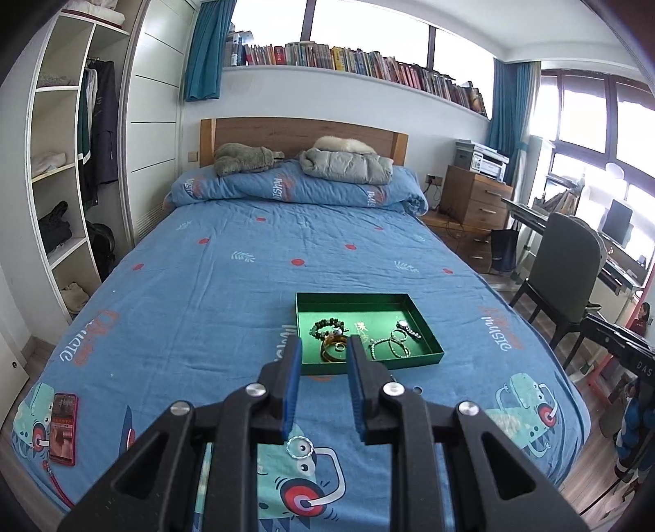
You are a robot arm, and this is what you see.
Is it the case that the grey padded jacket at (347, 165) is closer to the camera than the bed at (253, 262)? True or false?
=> false
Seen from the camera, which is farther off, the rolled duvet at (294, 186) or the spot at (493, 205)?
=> The spot at (493, 205) is deeper.
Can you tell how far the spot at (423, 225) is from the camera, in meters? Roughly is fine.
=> 1.43 m, roughly.
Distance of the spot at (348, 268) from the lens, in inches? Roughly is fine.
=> It's 32 in away.
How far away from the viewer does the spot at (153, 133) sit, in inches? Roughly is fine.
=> 46 in or so.
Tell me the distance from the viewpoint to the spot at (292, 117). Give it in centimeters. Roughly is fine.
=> The spot at (292, 117) sits about 157 cm away.
